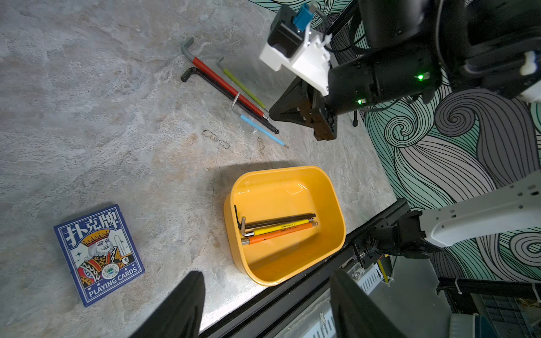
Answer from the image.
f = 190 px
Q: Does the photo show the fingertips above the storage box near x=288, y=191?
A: no
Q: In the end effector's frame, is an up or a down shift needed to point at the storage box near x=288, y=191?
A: down
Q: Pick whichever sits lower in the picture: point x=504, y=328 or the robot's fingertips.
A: point x=504, y=328
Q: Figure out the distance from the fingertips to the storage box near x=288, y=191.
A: approx. 32.8cm
